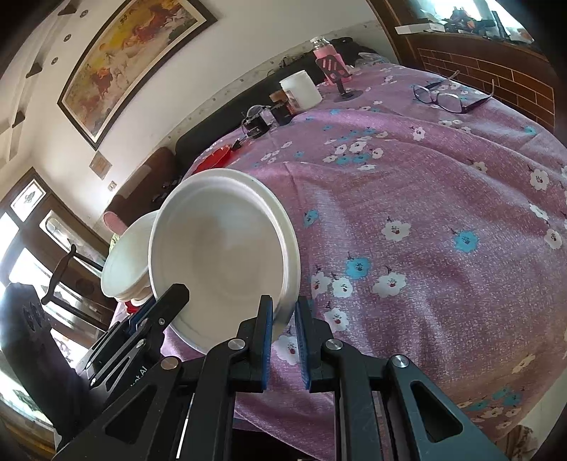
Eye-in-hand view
Query: What is the distance between the camera and point [140, 190]? Give it in mm. Roughly is fine. Just the number.
Result: 1391
Query: How far away from the viewer does point [459, 273] sit? Give it in mm. Roughly is fine. Just the number.
Result: 112
Query: Please tell me whether point [419, 154] or point [411, 302] is farther from the camera.
Result: point [419, 154]
Query: From the camera's point of view, which is nearer: point [355, 353] or point [377, 108]?
Result: point [355, 353]
